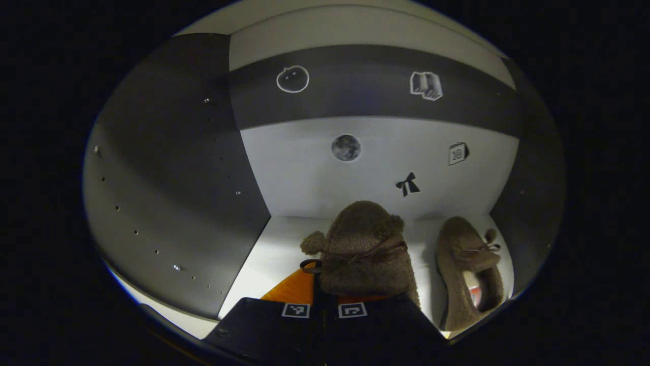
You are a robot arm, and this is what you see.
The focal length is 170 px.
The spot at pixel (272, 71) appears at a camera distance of 141 millimeters.
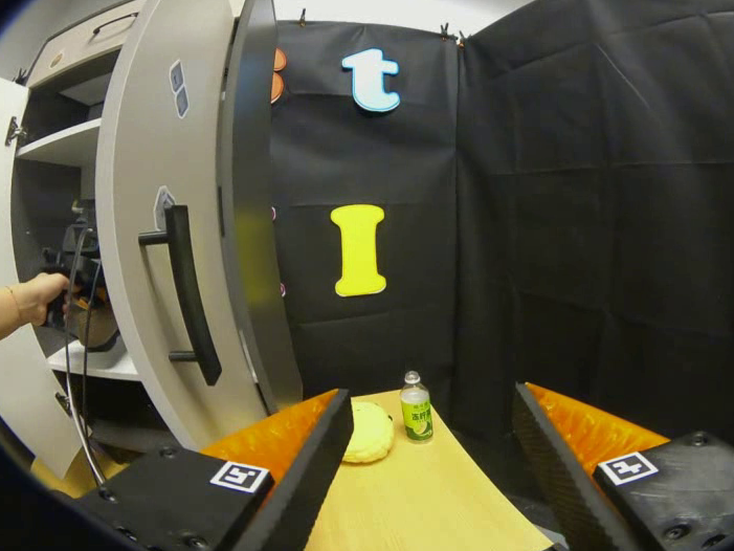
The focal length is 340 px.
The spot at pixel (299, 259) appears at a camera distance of 1090 millimeters.
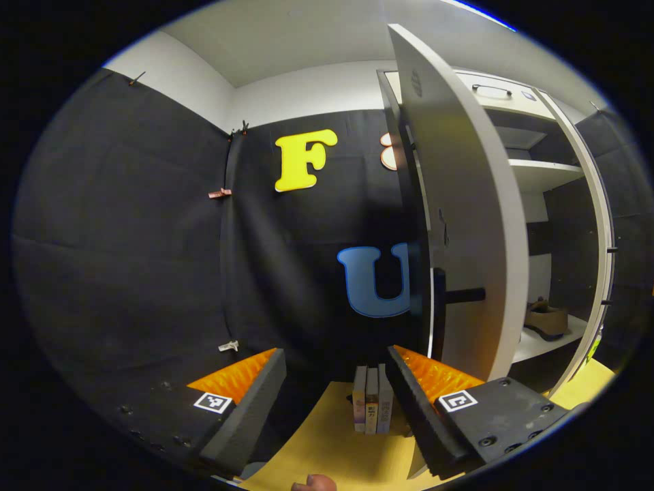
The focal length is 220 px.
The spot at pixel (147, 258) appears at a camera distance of 486 millimeters.
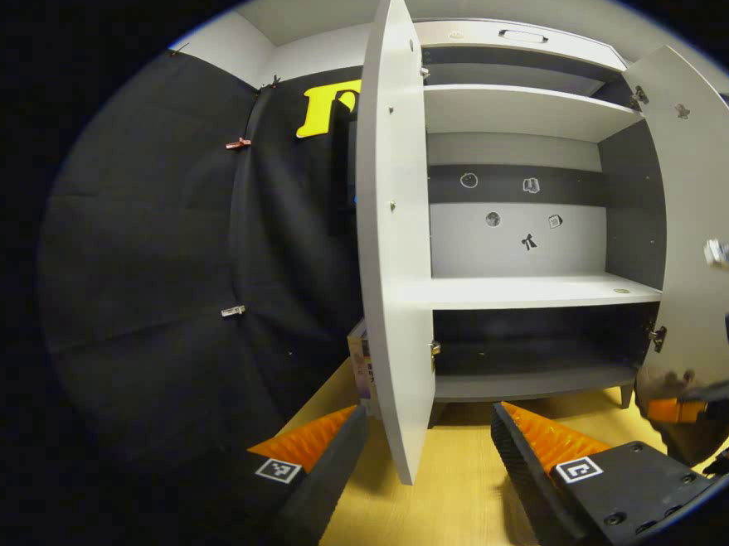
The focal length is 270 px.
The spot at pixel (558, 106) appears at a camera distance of 330 millimeters.
